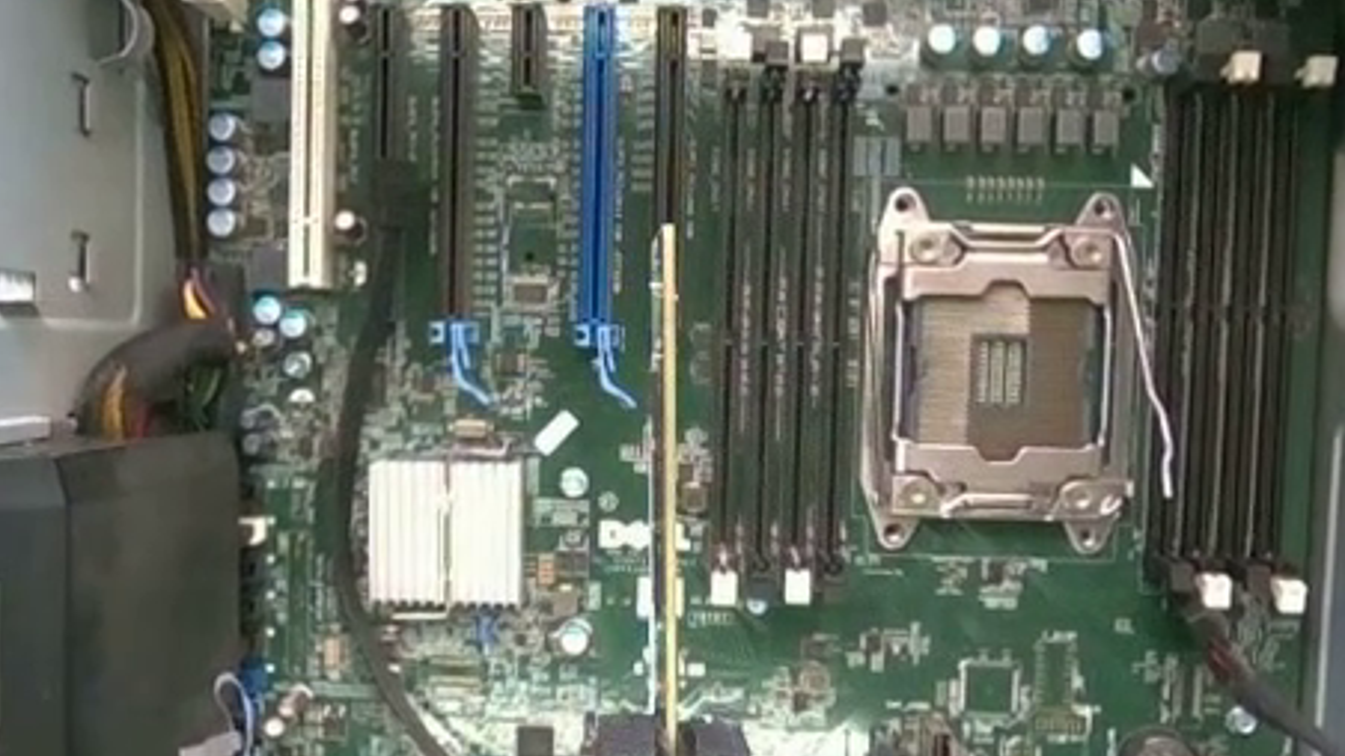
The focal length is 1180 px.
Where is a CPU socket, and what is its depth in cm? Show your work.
Position in the image: (1001, 346)
Endpoints: (995, 519), (1004, 225)
Apparent size = √((1004 − 995)² + (519 − 225)²) = 294 px
True size ≈ 8.3 cm
Distance from the camera = focal length × true size ÷ apparent size = 1180 × 8.3 ÷ 294 = 33.3 cm
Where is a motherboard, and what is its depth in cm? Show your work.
Position in the image: (959, 114)
Endpoints: (255, 318), (1317, 331)
Apparent size = √((1317 − 255)² + (331 − 318)²) = 1062 px
True size ≈ 30.3 cm
Distance from the camera = focal length × true size ÷ apparent size = 1180 × 30.3 ÷ 1062 = 33.7 cm
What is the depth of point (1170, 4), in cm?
32.8
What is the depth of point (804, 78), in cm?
32.8
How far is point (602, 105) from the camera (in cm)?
33.2
